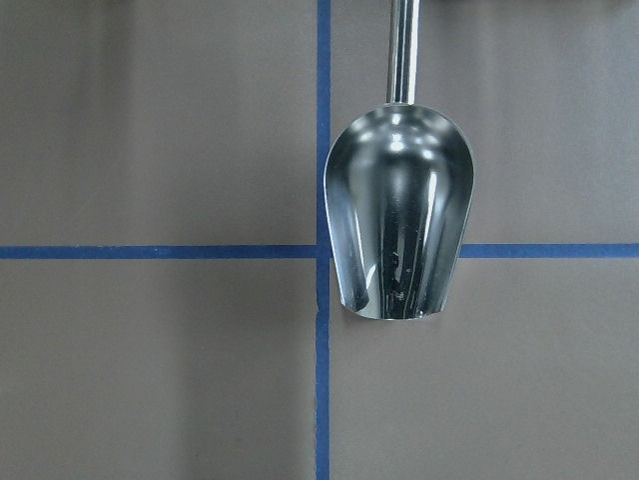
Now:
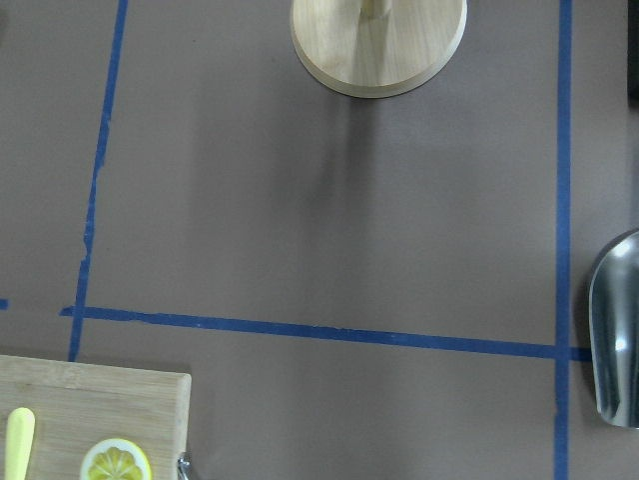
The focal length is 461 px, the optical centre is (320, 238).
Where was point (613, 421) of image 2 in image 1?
[362, 313]
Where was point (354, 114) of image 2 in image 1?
[109, 10]
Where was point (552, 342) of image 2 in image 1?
[313, 241]
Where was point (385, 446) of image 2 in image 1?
[153, 361]
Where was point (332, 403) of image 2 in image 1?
[99, 323]
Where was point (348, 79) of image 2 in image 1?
out of view
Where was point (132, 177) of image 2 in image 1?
out of view
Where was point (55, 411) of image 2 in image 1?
out of view
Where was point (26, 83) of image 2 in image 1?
out of view
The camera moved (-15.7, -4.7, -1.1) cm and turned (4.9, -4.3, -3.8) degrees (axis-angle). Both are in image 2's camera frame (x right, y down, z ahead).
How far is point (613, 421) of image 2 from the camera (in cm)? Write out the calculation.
Same point in image 1: (362, 313)
Lens distortion: small
With the camera's turn undone = (362, 313) rotated by (-4.9, 4.3, 3.8) degrees = (392, 359)
Disparity in x = 392 - 613 = -221 px
Pixels from centre = 392 - 320 = 72 px
Depth = (focal length × move right - pixels from centre × move ahead) / disparity = (461 × (-15.7) - 72 × (-1.1)) / (-221) = (-7237.7 - (-79.2)) / (-221) = -7158.5 / (-221) = 32.4 cm
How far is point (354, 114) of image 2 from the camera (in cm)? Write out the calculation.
Same point in image 1: (109, 10)
Lens distortion: small
With the camera's turn undone = (109, 10) rotated by (-4.9, 4.3, 3.8) degrees = (170, 52)
Disparity in x = 170 - 354 = -184 px
Pixels from centre = 170 - 320 = -150 px
Depth = (focal length × move right - pixels from centre × move ahead) / disparity = (461 × (-15.7) - (-150) × (-1.1)) / (-184) = (-7237.7 - 165) / (-184) = -7402.7 / (-184) = 40.2 cm
